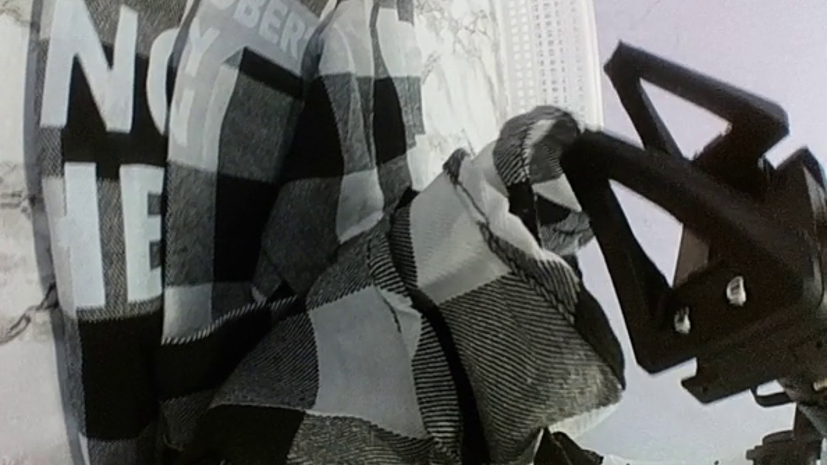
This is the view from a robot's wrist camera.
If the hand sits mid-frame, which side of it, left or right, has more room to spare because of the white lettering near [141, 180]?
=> Right
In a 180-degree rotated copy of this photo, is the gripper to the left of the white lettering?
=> Yes
